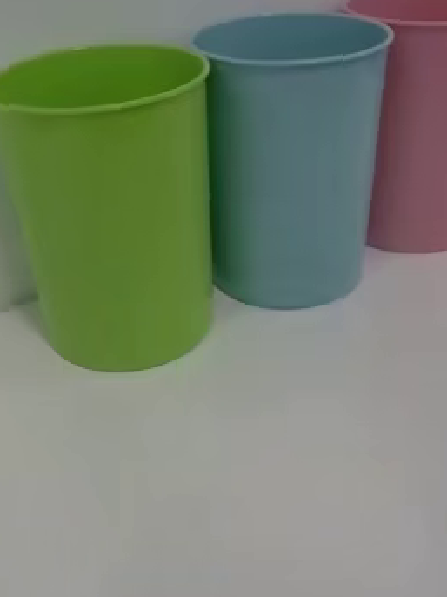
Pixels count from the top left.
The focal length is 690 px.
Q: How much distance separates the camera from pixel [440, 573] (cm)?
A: 39.7cm
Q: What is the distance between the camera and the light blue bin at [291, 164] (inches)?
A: 21.4in
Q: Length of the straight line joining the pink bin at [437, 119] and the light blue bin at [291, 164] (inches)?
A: 6.5in
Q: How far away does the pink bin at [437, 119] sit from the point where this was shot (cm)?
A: 61.7cm
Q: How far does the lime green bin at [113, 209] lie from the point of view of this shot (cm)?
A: 47.9cm
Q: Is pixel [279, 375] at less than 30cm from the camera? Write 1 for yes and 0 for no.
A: 0
